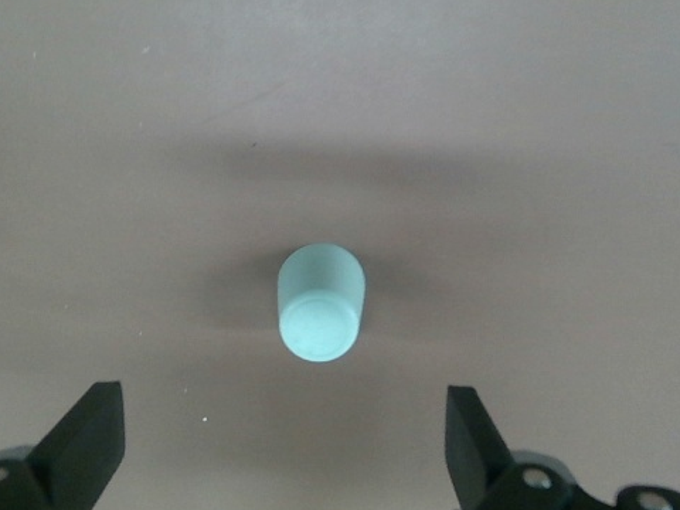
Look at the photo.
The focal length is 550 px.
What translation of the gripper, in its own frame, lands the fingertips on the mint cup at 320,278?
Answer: right 9 millimeters, then down 25 millimeters, then forward 235 millimeters
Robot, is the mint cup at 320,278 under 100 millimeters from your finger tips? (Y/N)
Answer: N
